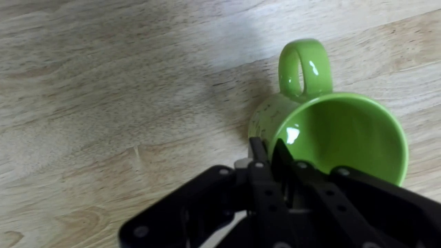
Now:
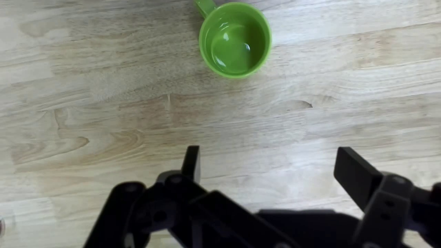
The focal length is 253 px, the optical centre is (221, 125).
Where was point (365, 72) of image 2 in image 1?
[406, 75]
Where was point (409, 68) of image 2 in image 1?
out of view
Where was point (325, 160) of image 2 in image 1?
hidden
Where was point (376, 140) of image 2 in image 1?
[429, 162]
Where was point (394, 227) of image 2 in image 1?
on the gripper
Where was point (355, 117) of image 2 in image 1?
hidden
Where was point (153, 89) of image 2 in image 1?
[110, 143]
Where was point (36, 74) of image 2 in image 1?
out of view
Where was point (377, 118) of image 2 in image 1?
[427, 133]
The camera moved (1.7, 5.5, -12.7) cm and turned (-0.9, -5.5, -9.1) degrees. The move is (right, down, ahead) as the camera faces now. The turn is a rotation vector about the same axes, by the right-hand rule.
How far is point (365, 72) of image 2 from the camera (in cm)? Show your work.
Same point in image 1: (406, 75)
Lens distortion: small
Without the rotation = (406, 75) rotated by (0.9, 5.5, 9.1) degrees = (453, 101)
Parallax in x = 453 - 365 = 88 px
Pixels from centre = 453 - 221 = 232 px
Depth = (focal length · move right - pixels from centre · move ahead) / parallax = (253 · 1.7 - 232 · (-12.7)) / 88 = (430.1 - (-2946.4)) / 88 = 3376.5 / 88 = 38.4 cm
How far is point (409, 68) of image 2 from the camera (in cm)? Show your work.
Same point in image 1: out of view, so can't triangulate
Depth ≈ 38.0 cm
